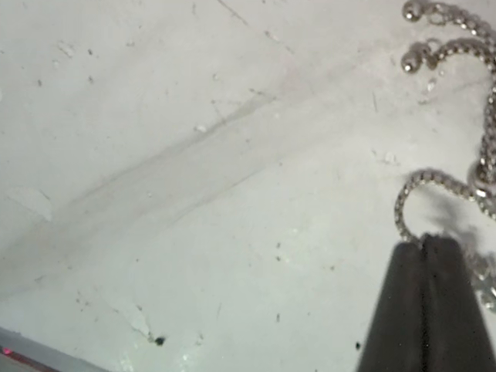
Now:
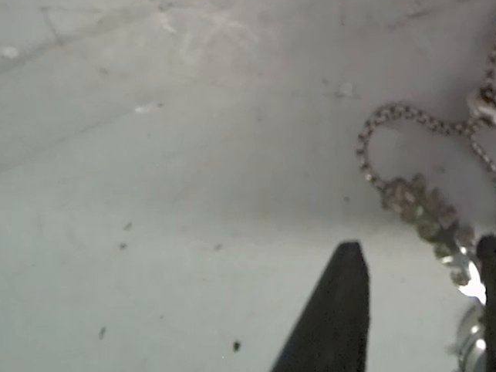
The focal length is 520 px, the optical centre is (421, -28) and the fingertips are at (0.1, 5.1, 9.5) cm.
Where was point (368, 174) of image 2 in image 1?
[401, 227]
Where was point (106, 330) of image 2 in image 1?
[280, 316]
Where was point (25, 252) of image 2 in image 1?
[230, 254]
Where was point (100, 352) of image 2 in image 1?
[280, 331]
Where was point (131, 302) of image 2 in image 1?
[290, 299]
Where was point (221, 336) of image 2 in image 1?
[347, 336]
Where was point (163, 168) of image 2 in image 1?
[290, 207]
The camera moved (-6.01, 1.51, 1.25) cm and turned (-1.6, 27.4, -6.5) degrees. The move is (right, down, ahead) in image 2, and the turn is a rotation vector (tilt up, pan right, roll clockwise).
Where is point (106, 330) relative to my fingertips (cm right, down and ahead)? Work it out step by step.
In image 1: (280, 316)
Lens distortion: small
Corrected for the turn = (280, 316) rotated by (1.6, -27.4, 6.5) degrees = (-106, 365)
Parallax in x = -106 - 106 = -212 px
Pixels from centre = -106 - 421 = -527 px
Depth = (focal length · move right - pixels from centre · move ahead) / parallax = (520 · (-6.01) - (-527) · 1.25) / (-212) = (-3125.2 - (-658.75)) / (-212) = -2466.45 / (-212) = 11.6 cm
Right of the camera ≈ -7.0 cm
Down from the camera ≈ 7.4 cm
From the fingertips = (right, down, depth) - fingertips = (-7.0, 7.4, 11.6) - (0.1, 5.1, 9.5) = (-7.1, 2.3, 2.1) cm
Would the fingertips close on that exact spot? no
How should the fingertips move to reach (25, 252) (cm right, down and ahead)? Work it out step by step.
In image 1: (230, 254)
Lens distortion: small
Corrected for the turn = (230, 254) rotated by (1.6, -27.4, 6.5) degrees = (-190, 296)
Parallax in x = -190 - 25 = -215 px
Pixels from centre = -190 - 421 = -611 px
Depth = (focal length · move right - pixels from centre · move ahead) / parallax = (520 · (-6.01) - (-611) · 1.25) / (-215) = (-3125.2 - (-763.75)) / (-215) = -2361.45 / (-215) = 11.0 cm
Right of the camera ≈ -8.4 cm
Down from the camera ≈ 5.6 cm
From the fingertips = (right, down, depth) - fingertips = (-8.4, 5.6, 11.0) - (0.1, 5.1, 9.5) = (-8.5, 0.5, 1.5) cm
Would the fingertips close on that exact spot? no
